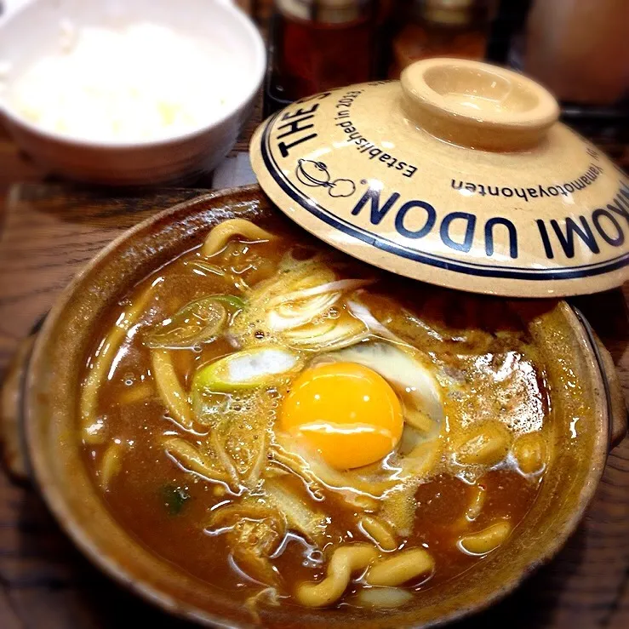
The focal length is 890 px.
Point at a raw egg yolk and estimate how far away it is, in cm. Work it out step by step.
Location: (344, 414)
Endpoints: (288, 392), (401, 436)
Size in the image = √((401 - 288)² + (436 - 392)²) = 121 px
Real size ≈ 4.2 cm
Distance = focal length × real size / size in the image = 890 × 4.2 / 121 = 30.9 cm
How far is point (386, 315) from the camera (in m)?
0.350
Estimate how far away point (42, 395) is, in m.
0.282
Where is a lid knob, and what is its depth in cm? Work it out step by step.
Location: (477, 104)
Endpoints: (402, 87), (555, 121)
Size in the image = √((555 - 402)² + (121 - 87)²) = 157 px
Real size ≈ 6.1 cm
Distance = focal length × real size / size in the image = 890 × 6.1 / 157 = 34.6 cm
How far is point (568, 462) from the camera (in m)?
0.300
